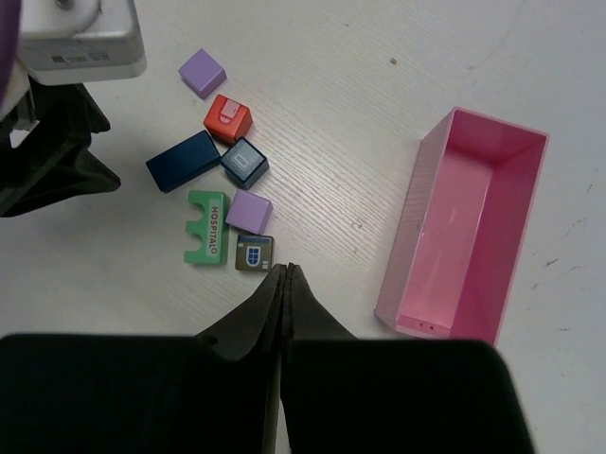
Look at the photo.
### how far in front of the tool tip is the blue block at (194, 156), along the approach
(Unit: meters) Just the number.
0.171

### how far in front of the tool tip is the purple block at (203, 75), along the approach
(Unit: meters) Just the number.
0.231

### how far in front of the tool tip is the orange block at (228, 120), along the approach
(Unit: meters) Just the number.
0.184

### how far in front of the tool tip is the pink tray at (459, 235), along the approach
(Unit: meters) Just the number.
0.127

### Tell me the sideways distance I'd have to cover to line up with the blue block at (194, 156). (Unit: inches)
3.5 to the left

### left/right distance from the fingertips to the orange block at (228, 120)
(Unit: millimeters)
57 to the left

